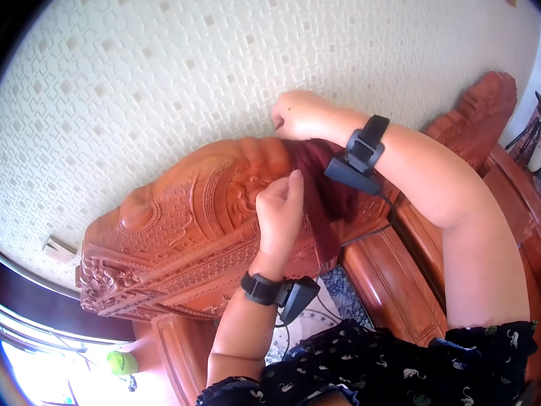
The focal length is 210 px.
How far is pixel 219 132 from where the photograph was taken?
293 mm

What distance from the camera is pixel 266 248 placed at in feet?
0.845

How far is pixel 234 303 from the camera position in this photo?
0.836 ft

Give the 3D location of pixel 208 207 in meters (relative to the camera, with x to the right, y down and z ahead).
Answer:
(-0.083, 0.006, 0.271)

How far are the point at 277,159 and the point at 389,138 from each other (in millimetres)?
140

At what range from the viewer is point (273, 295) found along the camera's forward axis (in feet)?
0.821

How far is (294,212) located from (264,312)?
0.455 ft

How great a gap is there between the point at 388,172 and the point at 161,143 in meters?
0.295

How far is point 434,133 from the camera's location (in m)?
0.391

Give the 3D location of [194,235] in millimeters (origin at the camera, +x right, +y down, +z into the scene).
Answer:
(-119, 50, 307)

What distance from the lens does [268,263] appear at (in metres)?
0.252

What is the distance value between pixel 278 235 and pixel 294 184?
68 mm

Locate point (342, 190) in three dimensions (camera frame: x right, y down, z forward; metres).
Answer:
(0.101, -0.019, 0.284)

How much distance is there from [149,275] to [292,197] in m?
0.320

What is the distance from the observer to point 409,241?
2.192 feet

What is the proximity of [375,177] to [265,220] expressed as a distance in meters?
0.150

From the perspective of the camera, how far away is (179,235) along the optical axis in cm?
29.2

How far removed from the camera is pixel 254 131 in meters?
0.316
